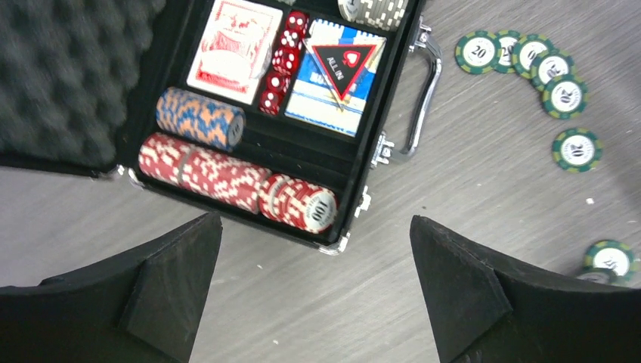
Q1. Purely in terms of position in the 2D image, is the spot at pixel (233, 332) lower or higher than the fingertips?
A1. Lower.

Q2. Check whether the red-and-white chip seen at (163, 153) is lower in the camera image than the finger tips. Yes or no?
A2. No.

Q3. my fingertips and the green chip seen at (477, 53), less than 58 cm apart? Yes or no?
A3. Yes.

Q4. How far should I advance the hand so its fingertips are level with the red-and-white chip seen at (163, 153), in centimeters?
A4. Approximately 11.7 cm.

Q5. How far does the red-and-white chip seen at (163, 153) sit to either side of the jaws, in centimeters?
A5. Left: 13.1 cm.

